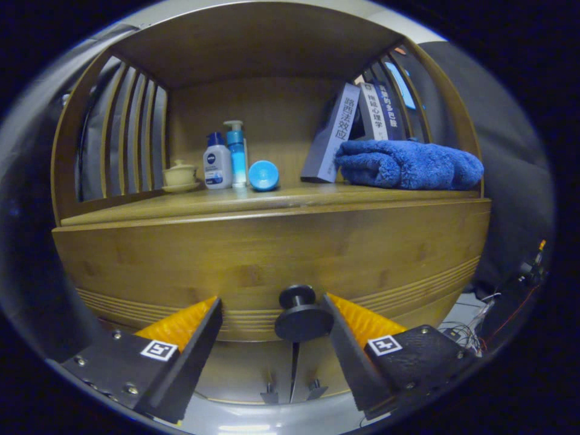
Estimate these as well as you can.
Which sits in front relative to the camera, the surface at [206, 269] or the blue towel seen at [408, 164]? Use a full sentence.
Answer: The surface at [206, 269] and the blue towel seen at [408, 164] differ in depth, and the closer of them is the surface at [206, 269].
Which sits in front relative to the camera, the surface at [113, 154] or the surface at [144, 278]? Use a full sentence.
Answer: The surface at [113, 154] and the surface at [144, 278] differ in depth, and the closer of them is the surface at [144, 278].
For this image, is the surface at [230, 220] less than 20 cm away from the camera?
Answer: yes
